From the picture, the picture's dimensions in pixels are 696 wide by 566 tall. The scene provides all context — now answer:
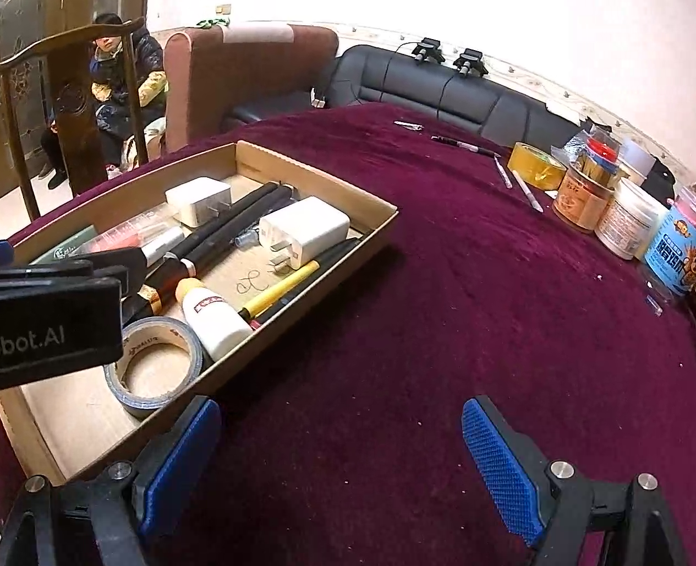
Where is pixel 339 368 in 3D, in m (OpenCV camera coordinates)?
(-0.005, 0.049, 0.194)

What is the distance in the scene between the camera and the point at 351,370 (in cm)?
19.4

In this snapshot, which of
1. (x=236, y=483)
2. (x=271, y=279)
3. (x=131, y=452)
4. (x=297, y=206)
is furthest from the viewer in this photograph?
(x=297, y=206)

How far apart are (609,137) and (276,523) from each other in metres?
0.580

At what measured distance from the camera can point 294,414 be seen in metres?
0.167

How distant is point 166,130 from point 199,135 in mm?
176

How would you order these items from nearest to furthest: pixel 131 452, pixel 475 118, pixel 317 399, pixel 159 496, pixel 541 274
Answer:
pixel 159 496 → pixel 131 452 → pixel 317 399 → pixel 541 274 → pixel 475 118

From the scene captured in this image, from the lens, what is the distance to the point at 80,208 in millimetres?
215

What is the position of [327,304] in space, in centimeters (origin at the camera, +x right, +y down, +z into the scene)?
(-1.4, 1.4, 22.9)

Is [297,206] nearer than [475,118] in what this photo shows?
Yes

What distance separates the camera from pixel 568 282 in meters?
0.310

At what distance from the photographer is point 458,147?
559 mm

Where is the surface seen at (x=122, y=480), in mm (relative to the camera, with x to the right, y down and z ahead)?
(-55, 47, 58)

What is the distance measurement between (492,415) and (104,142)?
194.9 centimetres

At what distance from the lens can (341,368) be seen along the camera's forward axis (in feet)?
0.636

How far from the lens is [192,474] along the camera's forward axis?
0.255ft

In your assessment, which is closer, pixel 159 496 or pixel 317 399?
pixel 159 496

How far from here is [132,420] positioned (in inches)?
5.57

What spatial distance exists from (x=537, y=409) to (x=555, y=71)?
1.676 m

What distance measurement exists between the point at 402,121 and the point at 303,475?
63.5 centimetres

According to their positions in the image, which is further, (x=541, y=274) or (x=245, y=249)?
(x=541, y=274)

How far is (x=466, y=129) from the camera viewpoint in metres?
1.311

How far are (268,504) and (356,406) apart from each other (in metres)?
0.072
